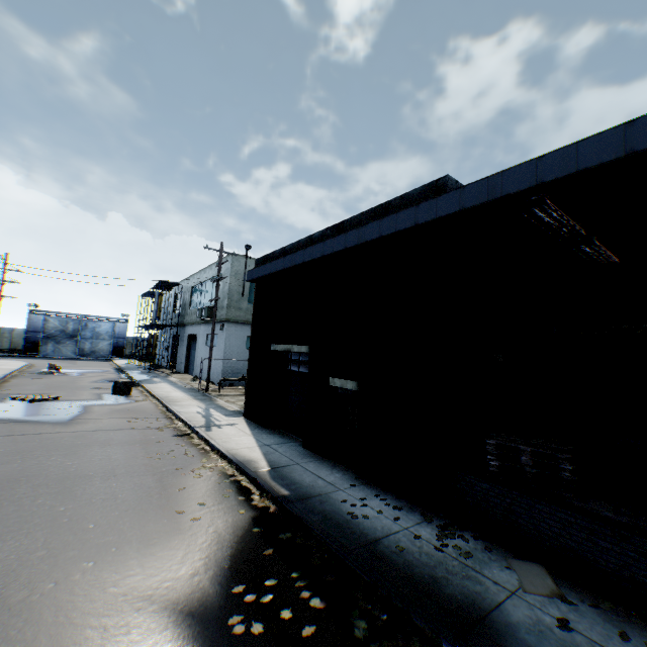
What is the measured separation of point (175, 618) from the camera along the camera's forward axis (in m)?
3.88

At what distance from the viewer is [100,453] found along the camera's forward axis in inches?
362

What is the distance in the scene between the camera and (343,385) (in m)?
9.14

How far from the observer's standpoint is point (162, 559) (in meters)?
4.91

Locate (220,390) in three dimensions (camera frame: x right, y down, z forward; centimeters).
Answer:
(-702, 460, 2212)

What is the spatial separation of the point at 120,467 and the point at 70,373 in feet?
82.4

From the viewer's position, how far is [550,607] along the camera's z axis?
4230 millimetres

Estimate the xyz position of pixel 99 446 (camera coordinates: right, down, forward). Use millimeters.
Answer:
(-6765, 3711, 9773)

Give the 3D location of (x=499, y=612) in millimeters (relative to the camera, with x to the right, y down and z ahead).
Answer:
(2226, 3642, 4082)

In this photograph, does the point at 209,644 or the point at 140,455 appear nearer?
the point at 209,644

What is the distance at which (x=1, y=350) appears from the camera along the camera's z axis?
41750mm

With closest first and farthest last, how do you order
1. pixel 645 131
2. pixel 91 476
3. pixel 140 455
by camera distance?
pixel 645 131 → pixel 91 476 → pixel 140 455

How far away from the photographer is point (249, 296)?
2516cm

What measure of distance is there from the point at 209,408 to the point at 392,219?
42.7 feet

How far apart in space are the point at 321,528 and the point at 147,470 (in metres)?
5.09

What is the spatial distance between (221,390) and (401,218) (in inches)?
756

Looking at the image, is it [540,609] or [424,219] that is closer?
[540,609]

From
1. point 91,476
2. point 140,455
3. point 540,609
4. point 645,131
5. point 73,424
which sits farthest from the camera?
point 73,424

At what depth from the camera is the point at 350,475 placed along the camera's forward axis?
27.3ft

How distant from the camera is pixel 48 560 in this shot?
471 cm

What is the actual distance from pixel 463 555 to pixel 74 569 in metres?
5.81

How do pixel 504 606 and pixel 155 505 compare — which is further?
pixel 155 505

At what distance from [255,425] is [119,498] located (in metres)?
6.52
